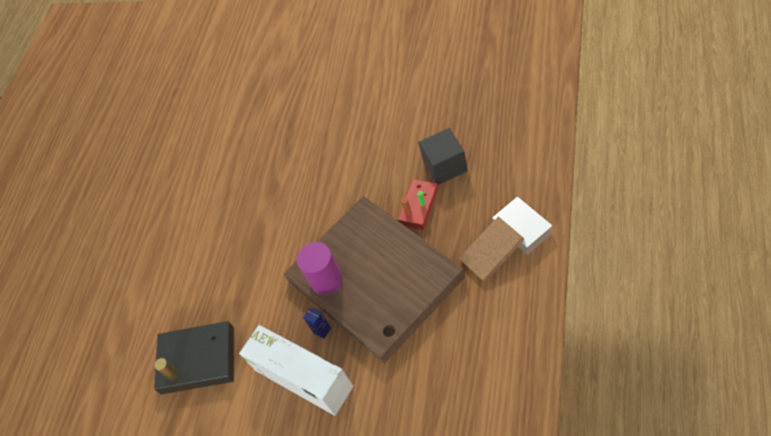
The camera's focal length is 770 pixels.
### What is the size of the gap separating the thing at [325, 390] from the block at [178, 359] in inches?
1.3

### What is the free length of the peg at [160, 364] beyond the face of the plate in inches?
1.6

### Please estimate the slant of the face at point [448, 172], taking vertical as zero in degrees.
0

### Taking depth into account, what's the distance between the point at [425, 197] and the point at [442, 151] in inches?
2.9

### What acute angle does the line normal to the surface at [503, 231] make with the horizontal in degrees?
73

